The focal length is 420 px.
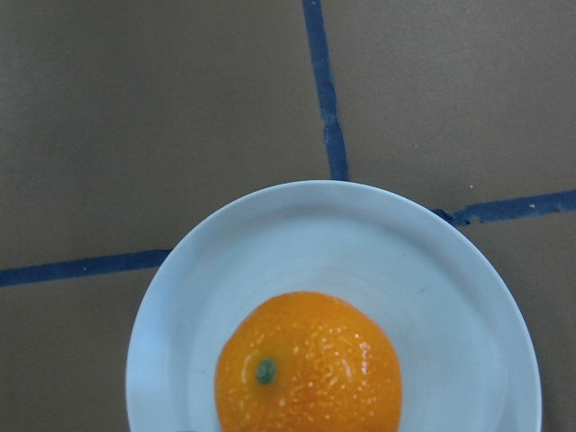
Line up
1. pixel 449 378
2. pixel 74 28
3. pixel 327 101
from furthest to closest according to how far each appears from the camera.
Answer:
pixel 74 28 > pixel 327 101 > pixel 449 378

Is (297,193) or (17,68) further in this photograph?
(17,68)

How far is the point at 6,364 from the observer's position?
236 millimetres

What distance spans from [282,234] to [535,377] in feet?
0.42

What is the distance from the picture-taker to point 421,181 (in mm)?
212

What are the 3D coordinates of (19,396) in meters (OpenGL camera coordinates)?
(-0.151, -0.102, -0.232)

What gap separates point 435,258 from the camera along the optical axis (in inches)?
7.58

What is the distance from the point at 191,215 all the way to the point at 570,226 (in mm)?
191

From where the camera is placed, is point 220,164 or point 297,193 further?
point 220,164

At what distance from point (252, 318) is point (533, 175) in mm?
155

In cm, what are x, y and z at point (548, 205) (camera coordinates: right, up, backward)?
(12.6, 0.4, -20.0)

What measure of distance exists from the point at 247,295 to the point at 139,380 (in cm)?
6.6

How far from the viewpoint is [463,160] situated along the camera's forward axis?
210mm

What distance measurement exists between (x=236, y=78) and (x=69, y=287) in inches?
5.96

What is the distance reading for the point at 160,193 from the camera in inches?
9.21

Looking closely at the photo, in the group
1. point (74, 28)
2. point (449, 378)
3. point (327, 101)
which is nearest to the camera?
point (449, 378)

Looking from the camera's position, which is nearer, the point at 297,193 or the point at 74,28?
the point at 297,193

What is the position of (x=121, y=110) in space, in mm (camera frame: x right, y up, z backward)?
(-99, 61, -245)

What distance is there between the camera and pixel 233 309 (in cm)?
21.2

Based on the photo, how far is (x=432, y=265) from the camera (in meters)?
0.19

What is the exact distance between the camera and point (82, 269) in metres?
0.23

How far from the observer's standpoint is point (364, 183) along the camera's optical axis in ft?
0.71

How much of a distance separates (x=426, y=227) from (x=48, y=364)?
0.22 metres
